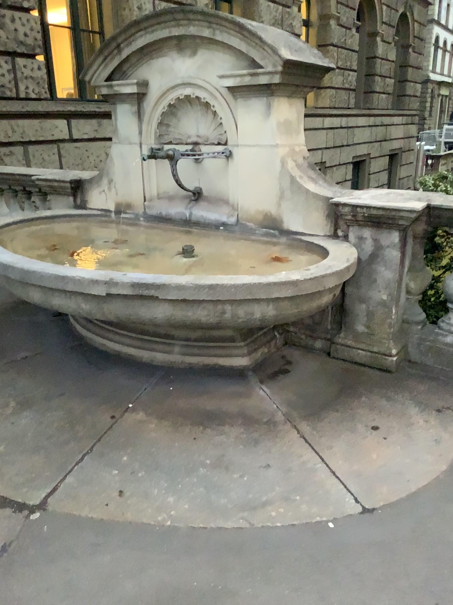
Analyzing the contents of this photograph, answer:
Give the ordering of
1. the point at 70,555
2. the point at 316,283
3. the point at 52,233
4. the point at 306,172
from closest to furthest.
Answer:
the point at 70,555 → the point at 316,283 → the point at 306,172 → the point at 52,233

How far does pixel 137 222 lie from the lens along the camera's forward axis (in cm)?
418

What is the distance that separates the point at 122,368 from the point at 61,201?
2.08 metres

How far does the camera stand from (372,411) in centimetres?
276

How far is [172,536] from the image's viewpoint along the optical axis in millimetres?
1936

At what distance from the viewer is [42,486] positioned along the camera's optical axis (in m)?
2.20

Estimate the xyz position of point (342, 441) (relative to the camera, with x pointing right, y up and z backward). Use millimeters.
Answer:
(580, -726, -2490)

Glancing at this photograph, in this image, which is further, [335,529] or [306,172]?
[306,172]

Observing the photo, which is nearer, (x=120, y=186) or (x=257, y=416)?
(x=257, y=416)

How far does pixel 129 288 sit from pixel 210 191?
154 centimetres

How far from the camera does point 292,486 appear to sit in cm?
219

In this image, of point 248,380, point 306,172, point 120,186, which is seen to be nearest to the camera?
point 248,380

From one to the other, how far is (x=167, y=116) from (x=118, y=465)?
264 cm

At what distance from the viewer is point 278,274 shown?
2.51 metres

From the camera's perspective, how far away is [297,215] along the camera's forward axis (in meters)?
3.33

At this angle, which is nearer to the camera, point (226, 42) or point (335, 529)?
point (335, 529)

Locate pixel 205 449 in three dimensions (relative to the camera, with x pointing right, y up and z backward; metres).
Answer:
(-0.10, -0.75, -2.45)

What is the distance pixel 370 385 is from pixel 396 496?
38.0 inches

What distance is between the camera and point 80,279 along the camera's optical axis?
2.60 metres

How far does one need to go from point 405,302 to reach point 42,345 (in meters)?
2.52

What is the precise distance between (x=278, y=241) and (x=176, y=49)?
152 cm

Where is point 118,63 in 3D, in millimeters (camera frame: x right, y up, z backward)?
(-797, 1718, -3711)

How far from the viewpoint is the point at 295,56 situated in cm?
312
